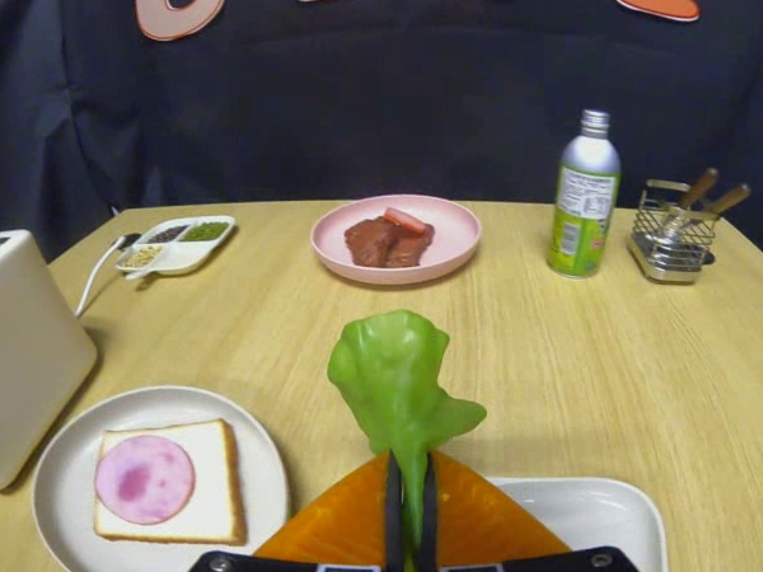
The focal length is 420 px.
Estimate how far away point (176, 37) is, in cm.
60.4
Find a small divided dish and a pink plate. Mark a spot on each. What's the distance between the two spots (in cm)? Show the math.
Small divided dish: pixel (190, 251), depth ≈ 49.7 cm
Pink plate: pixel (455, 221), depth ≈ 53.9 cm
Gap across the image ≈ 35.4 cm
Depth gap = 53.9 − 49.7 = 4.2 cm
Straight-line distance = √(gap across the image² + depth gap²) = √(35.4² + 4.2²) = 35.6 cm
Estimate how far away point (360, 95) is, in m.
0.639
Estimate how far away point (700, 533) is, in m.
0.166
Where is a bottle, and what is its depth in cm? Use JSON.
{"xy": [590, 164], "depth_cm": 36.5}
